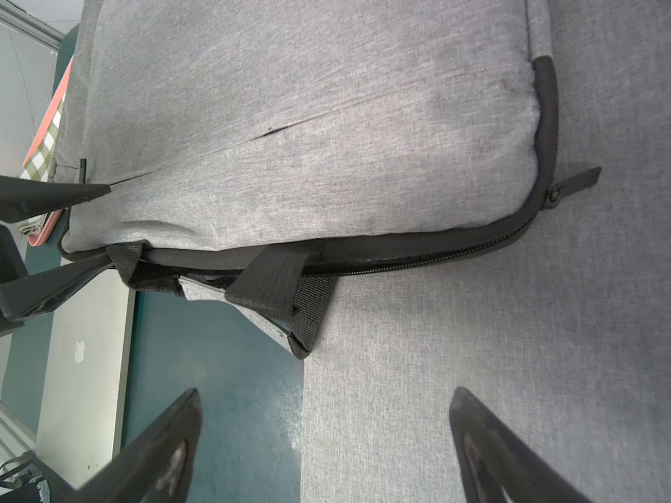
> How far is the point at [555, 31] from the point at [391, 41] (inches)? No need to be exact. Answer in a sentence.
The distance separating the point at [555, 31] and the point at [391, 41] is roughly 3 in.
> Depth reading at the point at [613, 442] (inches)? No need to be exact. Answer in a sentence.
The point at [613, 442] is at a depth of 5 in.
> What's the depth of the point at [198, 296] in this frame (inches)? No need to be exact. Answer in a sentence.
Seen from the camera, the point at [198, 296] lies at a depth of 8 in.
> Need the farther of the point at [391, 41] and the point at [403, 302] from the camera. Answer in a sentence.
Of the point at [391, 41] and the point at [403, 302], the more remote from the camera is the point at [403, 302].
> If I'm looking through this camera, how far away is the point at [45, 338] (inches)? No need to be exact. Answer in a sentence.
Along the camera's viewing axis, the point at [45, 338] is 18 in out.
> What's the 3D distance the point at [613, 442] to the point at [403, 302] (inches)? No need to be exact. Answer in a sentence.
The point at [613, 442] and the point at [403, 302] sit about 4 in from each other.
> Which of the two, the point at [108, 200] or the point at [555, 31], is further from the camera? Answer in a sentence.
Depth comparison of the point at [108, 200] and the point at [555, 31]: the farther is the point at [108, 200].
